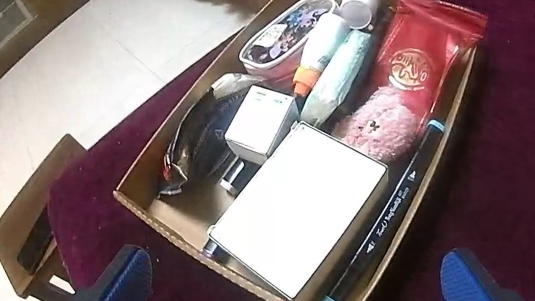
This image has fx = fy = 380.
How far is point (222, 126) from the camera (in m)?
0.29
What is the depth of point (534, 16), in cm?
35.2
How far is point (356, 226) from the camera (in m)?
0.23
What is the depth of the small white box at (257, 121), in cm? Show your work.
Real span ≈ 3.9 cm
Edges: (238, 110), (284, 138)
Span in pixels = √((284 − 238)² + (138 − 110)²) = 54 px
Distance from the camera = focal length × real span ÷ span in pixels = 380 × 3.9 ÷ 54 = 27.4 cm
